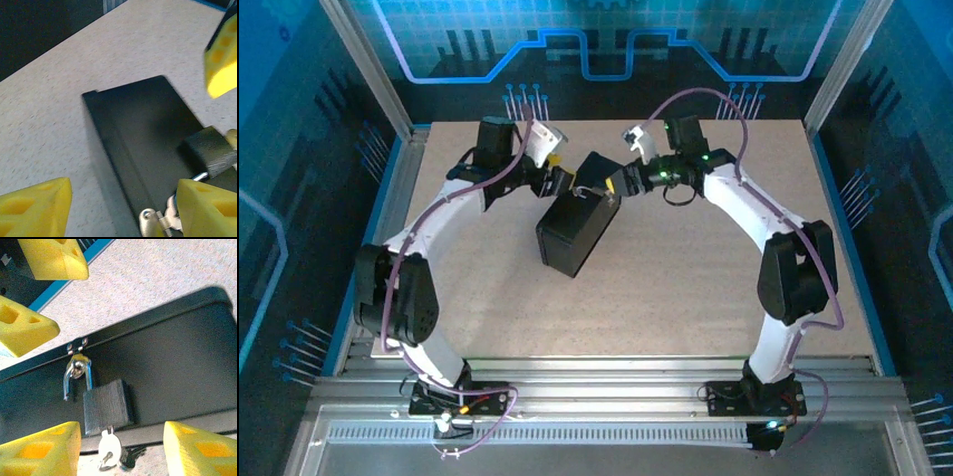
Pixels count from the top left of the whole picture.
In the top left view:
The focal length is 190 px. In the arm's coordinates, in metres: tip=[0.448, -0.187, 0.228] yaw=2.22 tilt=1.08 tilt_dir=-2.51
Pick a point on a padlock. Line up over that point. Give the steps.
Padlock: at (209, 148)
Going straight down, the gripper lands at: (121, 204)
Gap right in the picture ≈ 0.060 m
Gap up in the picture ≈ 0.035 m
Picture right, in the arm's axes = (cos(yaw), sin(yaw)) = (cos(2.22), sin(2.22)) = (-0.605, 0.797)
Picture up, in the arm's axes = (-sin(yaw), cos(yaw)) = (-0.797, -0.605)
Move = gap right × picture right + gap up × picture up = 0.060 × (-0.605, 0.797) + 0.035 × (-0.797, -0.605) = (-0.064, 0.027) m
Goal = tip + move = (0.448, -0.187) + (-0.064, 0.027) = (0.384, -0.160) m
Distance to move = √((-0.064)² + 0.027²) = 0.069 m
Already lined up (within 0.02 m)? 0.069 ≥ 0.02, so no
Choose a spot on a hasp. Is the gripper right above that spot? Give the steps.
Hasp: at (152, 220)
Going straight down, the gripper lands at: (121, 204)
Gap right in the picture ≈ 0.019 m
Gap up in the picture ≈ -0.010 m
Picture right, in the arm's axes = (cos(yaw), sin(yaw)) = (cos(2.22), sin(2.22)) = (-0.605, 0.797)
Picture up, in the arm's axes = (-sin(yaw), cos(yaw)) = (-0.797, -0.605)
Move = gap right × picture right + gap up × picture up = 0.019 × (-0.605, 0.797) + (-0.010) × (-0.797, -0.605) = (-0.004, 0.021) m
Goal = tip + move = (0.448, -0.187) + (-0.004, 0.021) = (0.444, -0.166) m
Distance to move = √((-0.004)² + 0.021²) = 0.021 m
Lined up (within 0.02 m)? 0.021 ≥ 0.02, so no
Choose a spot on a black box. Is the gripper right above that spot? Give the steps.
Black box: at (135, 128)
Going straight down, the gripper lands at: (121, 204)
Gap right in the picture ≈ 0.010 m
Gap up in the picture ≈ 0.056 m
Picture right, in the arm's axes = (cos(yaw), sin(yaw)) = (cos(2.22), sin(2.22)) = (-0.605, 0.797)
Picture up, in the arm's axes = (-sin(yaw), cos(yaw)) = (-0.797, -0.605)
Move = gap right × picture right + gap up × picture up = 0.010 × (-0.605, 0.797) + 0.056 × (-0.797, -0.605) = (-0.051, -0.026) m
Goal = tip + move = (0.448, -0.187) + (-0.051, -0.026) = (0.397, -0.213) m
Distance to move = √((-0.051)² + (-0.026)²) = 0.057 m
Lined up (within 0.02 m)? 0.057 ≥ 0.02, so no
